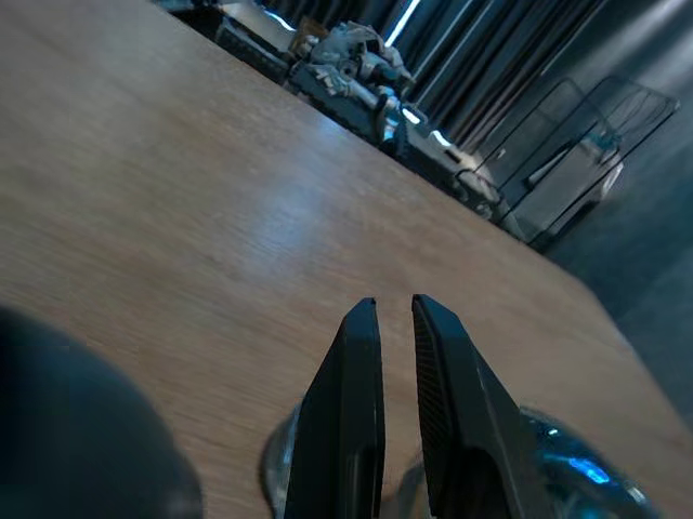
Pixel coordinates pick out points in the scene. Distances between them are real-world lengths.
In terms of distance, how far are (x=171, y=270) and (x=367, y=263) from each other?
16.1 cm

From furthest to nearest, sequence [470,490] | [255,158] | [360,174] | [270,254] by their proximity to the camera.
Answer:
[360,174] → [255,158] → [270,254] → [470,490]

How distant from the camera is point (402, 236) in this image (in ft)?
1.391

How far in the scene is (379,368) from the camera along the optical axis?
0.078m

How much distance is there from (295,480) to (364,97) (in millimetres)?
1738

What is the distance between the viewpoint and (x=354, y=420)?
66 millimetres

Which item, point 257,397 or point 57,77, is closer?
point 257,397

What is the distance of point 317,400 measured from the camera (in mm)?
74

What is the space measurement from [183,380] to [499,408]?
14.7 centimetres

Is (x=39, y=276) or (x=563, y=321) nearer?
(x=39, y=276)

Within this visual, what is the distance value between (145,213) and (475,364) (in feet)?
0.702

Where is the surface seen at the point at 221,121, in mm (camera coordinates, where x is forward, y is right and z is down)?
(377, -106, -114)

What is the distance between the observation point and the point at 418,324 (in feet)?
0.325

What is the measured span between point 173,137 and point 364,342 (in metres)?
0.281

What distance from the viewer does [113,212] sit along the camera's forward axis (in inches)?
8.97

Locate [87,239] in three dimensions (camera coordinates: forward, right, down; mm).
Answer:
(206, -121, -7)

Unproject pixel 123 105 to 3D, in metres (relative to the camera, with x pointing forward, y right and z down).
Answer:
(0.307, -0.155, -0.104)

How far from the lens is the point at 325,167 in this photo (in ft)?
1.431

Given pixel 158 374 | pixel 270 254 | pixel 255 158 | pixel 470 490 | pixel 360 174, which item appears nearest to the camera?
pixel 470 490

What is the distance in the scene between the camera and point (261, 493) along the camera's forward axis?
0.550 ft

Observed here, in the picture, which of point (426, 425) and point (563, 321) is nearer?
point (426, 425)

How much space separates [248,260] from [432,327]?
0.191m

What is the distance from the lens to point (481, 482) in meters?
0.064
